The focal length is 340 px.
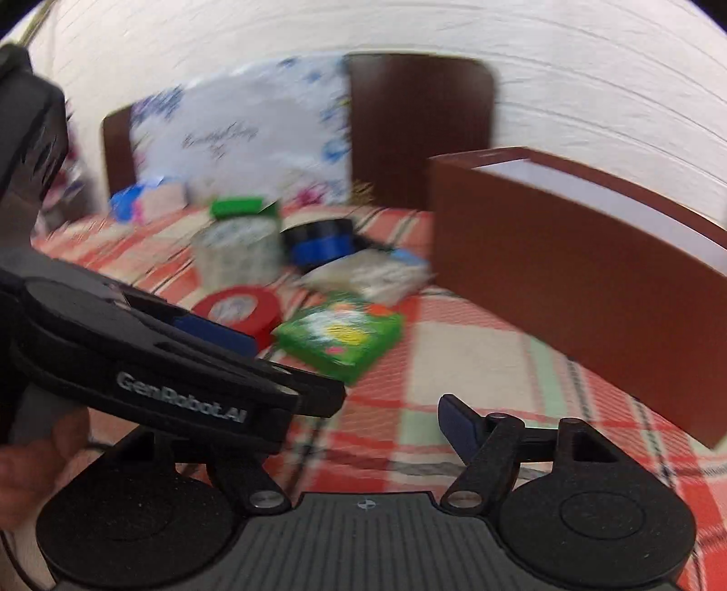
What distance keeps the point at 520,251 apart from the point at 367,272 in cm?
11.5

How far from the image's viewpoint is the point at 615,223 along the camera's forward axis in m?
0.143

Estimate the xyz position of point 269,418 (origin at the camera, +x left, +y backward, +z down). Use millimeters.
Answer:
(27, -86, 27)

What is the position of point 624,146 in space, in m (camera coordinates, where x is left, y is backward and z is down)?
(-0.390, -0.354, -0.264)

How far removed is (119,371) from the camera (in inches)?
2.25

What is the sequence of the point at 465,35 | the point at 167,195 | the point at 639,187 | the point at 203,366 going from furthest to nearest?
the point at 167,195
the point at 465,35
the point at 639,187
the point at 203,366

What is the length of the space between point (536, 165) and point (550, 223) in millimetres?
198

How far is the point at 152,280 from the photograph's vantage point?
11.70 inches

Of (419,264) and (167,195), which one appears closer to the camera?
(419,264)

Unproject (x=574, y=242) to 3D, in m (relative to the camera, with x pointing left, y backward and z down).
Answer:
(-0.122, -0.171, -0.045)

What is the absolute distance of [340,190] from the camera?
0.492 metres

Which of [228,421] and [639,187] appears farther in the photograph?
[639,187]

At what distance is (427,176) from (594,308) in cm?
33.9

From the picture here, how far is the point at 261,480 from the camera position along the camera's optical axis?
6.3cm

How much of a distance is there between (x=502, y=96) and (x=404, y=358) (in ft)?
1.369

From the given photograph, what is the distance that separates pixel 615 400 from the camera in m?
0.169

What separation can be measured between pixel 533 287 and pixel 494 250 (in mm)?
37

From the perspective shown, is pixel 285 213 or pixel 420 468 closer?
pixel 420 468

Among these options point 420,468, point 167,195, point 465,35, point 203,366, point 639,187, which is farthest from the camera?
point 167,195

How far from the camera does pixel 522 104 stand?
0.376m

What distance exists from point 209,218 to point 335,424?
0.427 m

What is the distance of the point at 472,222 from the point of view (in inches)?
8.87

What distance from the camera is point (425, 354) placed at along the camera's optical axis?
212mm
